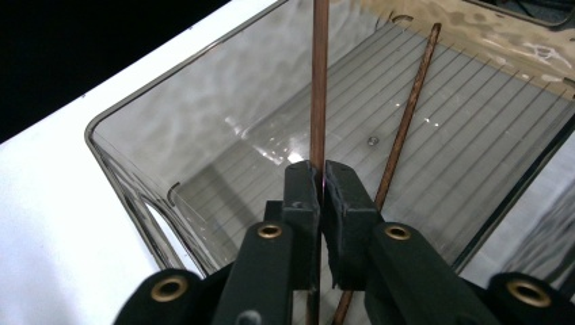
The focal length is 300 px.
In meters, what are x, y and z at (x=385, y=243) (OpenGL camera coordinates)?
(0.022, -0.018, -0.065)

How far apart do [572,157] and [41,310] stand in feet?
1.084

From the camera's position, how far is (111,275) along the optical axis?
18.4 centimetres

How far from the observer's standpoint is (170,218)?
18.8 cm

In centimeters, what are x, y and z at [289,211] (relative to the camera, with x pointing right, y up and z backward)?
(0.1, -1.2, -7.4)

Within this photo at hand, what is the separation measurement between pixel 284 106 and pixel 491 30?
0.163 m

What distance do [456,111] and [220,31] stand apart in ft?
0.745

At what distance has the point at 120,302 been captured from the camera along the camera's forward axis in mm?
174

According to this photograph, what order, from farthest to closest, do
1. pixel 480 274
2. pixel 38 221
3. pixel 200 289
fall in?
pixel 38 221
pixel 480 274
pixel 200 289

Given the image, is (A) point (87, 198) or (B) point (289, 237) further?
(A) point (87, 198)

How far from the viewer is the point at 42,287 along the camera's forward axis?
7.39 inches

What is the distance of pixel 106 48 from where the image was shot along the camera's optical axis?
13.51 inches

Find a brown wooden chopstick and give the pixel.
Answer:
[319,81]

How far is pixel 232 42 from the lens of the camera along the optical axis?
17.0 cm

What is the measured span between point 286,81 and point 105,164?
13.6 centimetres

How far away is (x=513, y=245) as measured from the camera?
153mm

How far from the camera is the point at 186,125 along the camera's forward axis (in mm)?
183

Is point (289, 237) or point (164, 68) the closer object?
point (289, 237)
